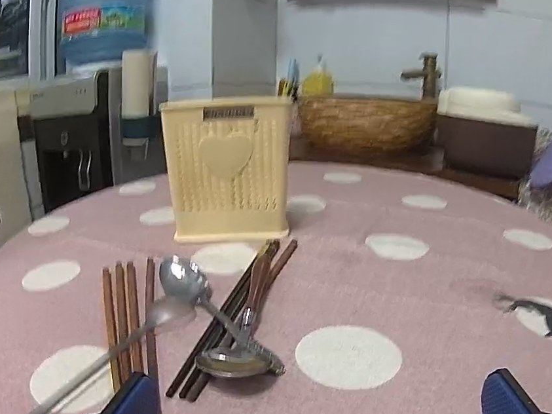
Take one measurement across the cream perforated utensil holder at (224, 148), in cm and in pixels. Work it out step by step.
Real size: about 13.0 cm
Edges: (168, 172), (287, 167)
Size in the image = sqrt((287 - 168)^2 + (172 - 167)^2) = 119 px
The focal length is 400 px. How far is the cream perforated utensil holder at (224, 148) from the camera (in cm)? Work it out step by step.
Distance = focal length * real size / size in the image = 400 * 13.0 / 119 = 43.7 cm
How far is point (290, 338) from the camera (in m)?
0.272
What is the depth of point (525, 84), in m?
1.081
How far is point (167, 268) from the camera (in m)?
0.319
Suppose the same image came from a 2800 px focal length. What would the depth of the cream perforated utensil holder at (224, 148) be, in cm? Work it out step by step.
Distance = focal length * real size / size in the image = 2800 * 13.0 / 119 = 305.9 cm
